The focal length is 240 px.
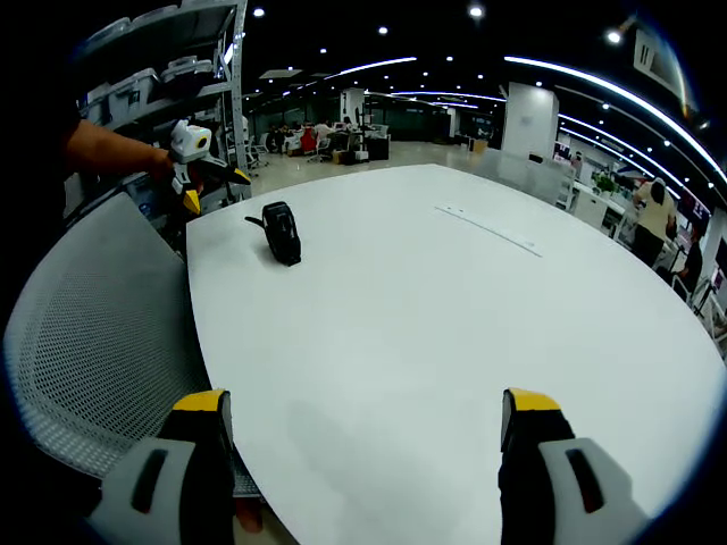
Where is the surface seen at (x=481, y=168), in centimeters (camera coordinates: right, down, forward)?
(64.9, -63.8, 114.9)

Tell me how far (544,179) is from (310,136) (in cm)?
495.6

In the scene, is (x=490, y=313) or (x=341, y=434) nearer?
(x=341, y=434)

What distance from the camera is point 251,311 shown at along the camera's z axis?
288 mm

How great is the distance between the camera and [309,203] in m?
0.600

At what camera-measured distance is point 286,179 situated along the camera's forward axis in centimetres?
342.3

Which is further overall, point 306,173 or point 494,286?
point 306,173

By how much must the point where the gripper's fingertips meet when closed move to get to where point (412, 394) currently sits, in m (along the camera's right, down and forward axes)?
(0.039, 0.046, 0.080)

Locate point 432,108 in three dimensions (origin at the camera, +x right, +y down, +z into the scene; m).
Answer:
(1.760, -4.654, 5.089)

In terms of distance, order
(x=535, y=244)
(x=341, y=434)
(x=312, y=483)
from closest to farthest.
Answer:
(x=312, y=483) → (x=341, y=434) → (x=535, y=244)

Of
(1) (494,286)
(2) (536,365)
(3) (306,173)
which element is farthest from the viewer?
(3) (306,173)

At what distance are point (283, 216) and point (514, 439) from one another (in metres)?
0.385

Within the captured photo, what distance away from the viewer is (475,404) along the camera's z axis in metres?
0.191

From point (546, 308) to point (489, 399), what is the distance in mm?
200

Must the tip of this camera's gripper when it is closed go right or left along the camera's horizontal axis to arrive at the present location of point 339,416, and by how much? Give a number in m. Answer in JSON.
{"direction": "left", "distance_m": 0.029}

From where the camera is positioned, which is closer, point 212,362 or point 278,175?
point 212,362

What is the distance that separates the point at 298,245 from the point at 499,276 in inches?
13.18

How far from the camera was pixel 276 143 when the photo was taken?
16.610 feet

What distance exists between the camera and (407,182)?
792 millimetres

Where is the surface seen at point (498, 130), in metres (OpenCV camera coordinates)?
(3.153, -3.625, 4.295)

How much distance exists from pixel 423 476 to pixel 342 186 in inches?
29.74

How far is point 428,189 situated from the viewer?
0.730m

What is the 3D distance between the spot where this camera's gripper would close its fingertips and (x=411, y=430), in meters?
0.092

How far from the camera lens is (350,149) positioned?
421.3 centimetres

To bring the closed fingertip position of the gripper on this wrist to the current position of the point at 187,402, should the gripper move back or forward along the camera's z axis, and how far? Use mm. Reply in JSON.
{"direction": "back", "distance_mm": 49}

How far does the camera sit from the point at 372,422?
0.601 ft

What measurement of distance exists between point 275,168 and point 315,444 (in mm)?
4946
